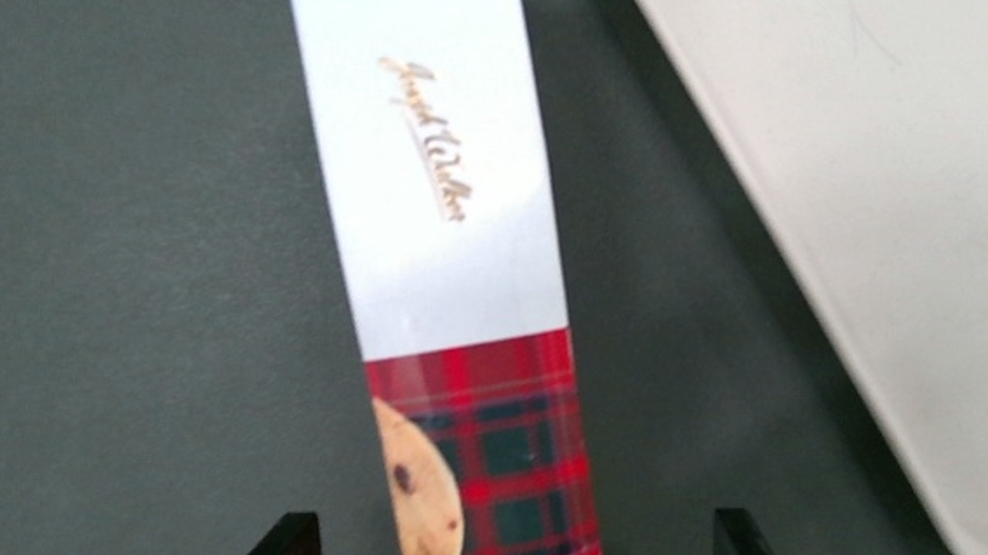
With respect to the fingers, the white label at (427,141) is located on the left.
